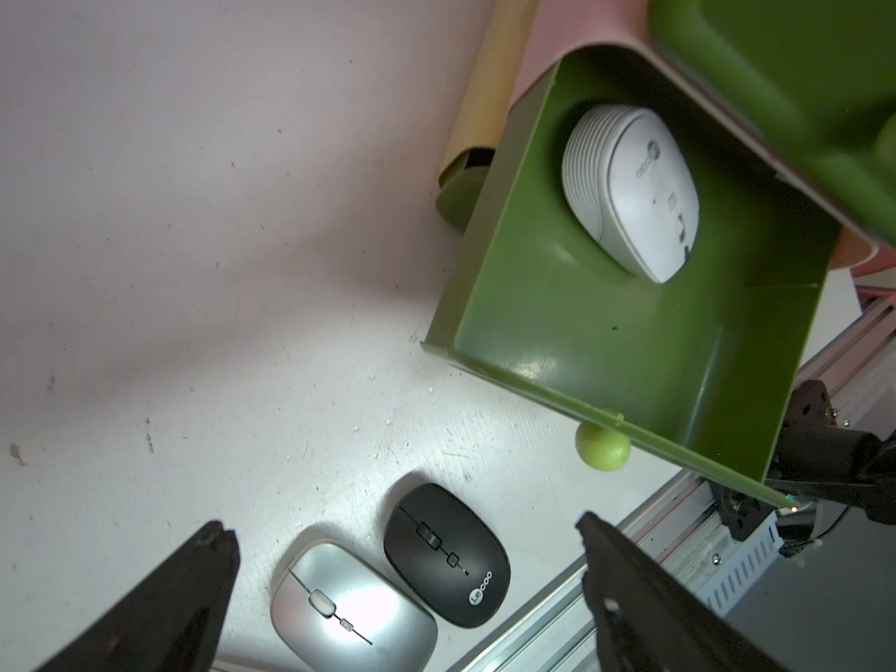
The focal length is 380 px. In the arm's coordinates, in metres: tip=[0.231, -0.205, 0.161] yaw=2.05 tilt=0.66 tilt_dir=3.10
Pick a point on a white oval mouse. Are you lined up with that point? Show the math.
White oval mouse: at (348, 621)
Where the gripper would land if it went straight down: (315, 440)
Gap right in the picture ≈ 0.019 m
Gap up in the picture ≈ -0.094 m
Picture right, in the arm's axes = (cos(yaw), sin(yaw)) = (cos(2.05), sin(2.05)) = (-0.461, 0.887)
Picture up, in the arm's axes = (-sin(yaw), cos(yaw)) = (-0.887, -0.461)
Move = gap right × picture right + gap up × picture up = 0.019 × (-0.461, 0.887) + (-0.094) × (-0.887, -0.461) = (0.075, 0.060) m
Goal = tip + move = (0.231, -0.205) + (0.075, 0.060) = (0.306, -0.145) m
Length of the move = √(0.075² + 0.060²) = 0.096 m
Lined up (within 0.02 m)? 0.096 ≥ 0.02, so no
